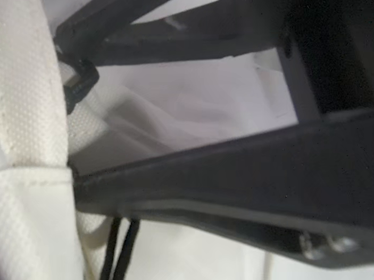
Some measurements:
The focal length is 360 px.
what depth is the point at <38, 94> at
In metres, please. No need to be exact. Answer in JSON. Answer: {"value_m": 0.08}
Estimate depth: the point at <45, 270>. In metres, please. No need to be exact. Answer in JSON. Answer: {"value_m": 0.07}
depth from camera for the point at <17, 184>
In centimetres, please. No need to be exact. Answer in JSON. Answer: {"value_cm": 7}
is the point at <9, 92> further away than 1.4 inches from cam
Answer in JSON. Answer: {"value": true}
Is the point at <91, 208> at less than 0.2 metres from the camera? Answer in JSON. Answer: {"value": true}
